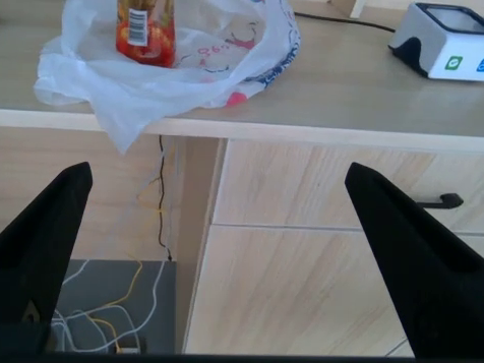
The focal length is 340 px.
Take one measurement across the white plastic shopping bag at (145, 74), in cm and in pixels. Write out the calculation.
Real size ≈ 24.5 cm
Edge pixels: (39, 74), (279, 74)
Size in pixels = 279 - 39 = 240 px
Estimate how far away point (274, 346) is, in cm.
70.1
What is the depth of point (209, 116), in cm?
32.9
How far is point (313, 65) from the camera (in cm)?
45.3
